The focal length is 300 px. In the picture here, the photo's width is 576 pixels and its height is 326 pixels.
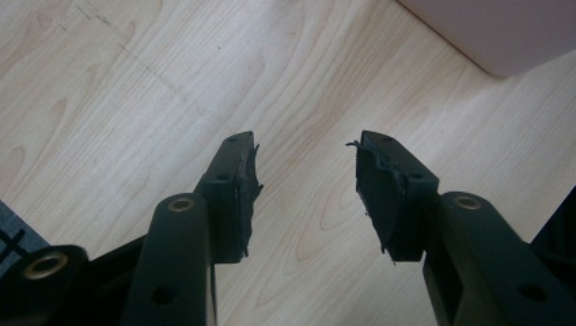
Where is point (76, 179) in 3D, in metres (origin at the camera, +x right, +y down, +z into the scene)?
(-0.167, 0.013, 0.231)

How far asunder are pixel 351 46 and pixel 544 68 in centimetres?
15.5

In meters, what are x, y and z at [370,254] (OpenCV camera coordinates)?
(0.063, 0.070, 0.225)

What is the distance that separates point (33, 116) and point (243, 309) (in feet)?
0.745

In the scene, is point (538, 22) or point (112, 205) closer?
point (538, 22)

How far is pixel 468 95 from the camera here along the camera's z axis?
233 millimetres

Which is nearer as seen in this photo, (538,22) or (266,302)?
(538,22)

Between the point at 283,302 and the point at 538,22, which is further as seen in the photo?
the point at 283,302

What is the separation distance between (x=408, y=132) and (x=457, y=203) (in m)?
0.169

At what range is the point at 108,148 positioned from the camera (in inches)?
9.14

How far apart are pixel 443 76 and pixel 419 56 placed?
2.5cm

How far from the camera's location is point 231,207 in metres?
0.082

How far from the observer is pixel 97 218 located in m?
0.229

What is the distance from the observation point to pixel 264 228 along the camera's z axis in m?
0.227

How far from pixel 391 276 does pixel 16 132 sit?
31.7 cm

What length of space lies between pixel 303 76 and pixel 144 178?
149mm

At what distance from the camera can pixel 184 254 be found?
60 mm

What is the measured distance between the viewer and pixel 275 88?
0.770 ft

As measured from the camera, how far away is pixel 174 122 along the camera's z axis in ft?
0.765

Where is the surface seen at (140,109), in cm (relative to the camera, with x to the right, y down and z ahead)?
(-11.8, -4.3, 23.4)

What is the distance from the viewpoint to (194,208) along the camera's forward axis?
7.5 centimetres
